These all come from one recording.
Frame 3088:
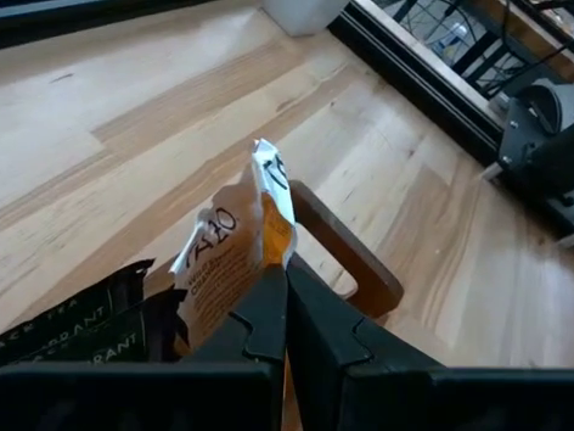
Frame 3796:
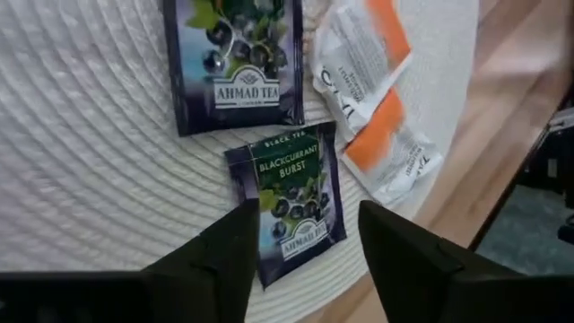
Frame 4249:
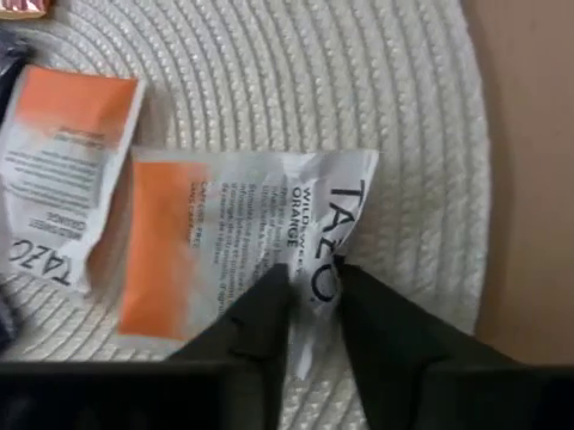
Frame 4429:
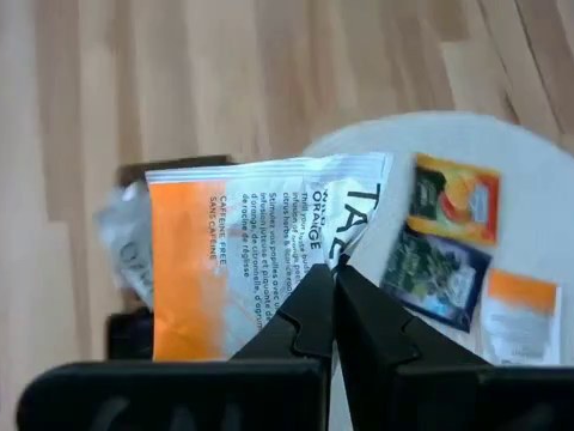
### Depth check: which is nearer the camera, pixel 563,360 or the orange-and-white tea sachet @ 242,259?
The orange-and-white tea sachet @ 242,259, it seems.

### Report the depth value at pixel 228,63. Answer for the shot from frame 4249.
Roughly 124 millimeters from the viewpoint.

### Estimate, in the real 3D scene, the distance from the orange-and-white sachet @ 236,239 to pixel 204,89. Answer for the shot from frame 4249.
Best guess: 51 millimeters.

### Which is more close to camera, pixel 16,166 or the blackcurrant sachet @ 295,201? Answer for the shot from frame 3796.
Pixel 16,166, I think.

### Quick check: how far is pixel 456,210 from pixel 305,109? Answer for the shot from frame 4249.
It comes to 51 millimeters.

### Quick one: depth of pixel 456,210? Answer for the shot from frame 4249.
99 millimeters or so.

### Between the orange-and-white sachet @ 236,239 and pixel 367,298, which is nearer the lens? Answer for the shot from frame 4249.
Pixel 367,298 is closer.

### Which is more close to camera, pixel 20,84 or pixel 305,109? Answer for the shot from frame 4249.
Pixel 305,109.

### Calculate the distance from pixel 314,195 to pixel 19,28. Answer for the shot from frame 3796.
Looks like 139 millimeters.

